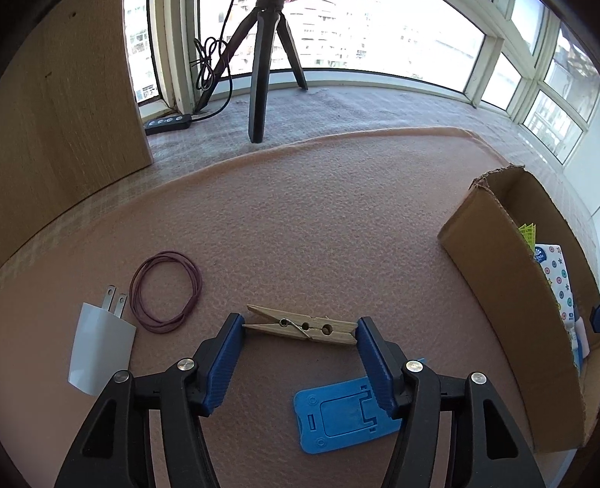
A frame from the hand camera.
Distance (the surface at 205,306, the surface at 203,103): 11 in
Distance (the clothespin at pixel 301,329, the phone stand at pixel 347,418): 2 in
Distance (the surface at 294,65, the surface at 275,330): 14 in
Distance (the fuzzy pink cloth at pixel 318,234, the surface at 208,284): 3 in
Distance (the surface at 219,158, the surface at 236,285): 5 in
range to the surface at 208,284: 5 in
